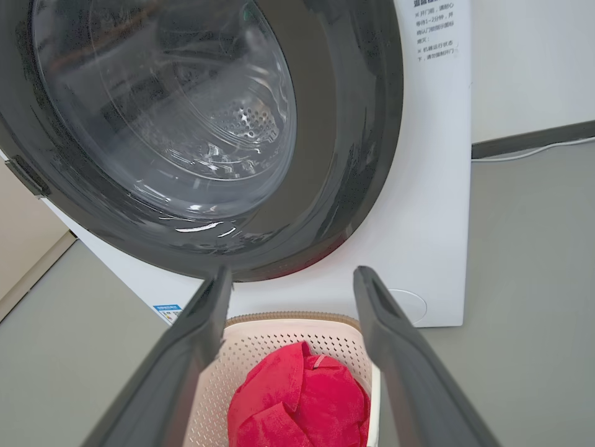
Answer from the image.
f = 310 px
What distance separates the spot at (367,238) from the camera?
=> 39.3cm.
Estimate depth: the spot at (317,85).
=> 24.3cm.
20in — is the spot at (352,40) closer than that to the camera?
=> Yes.
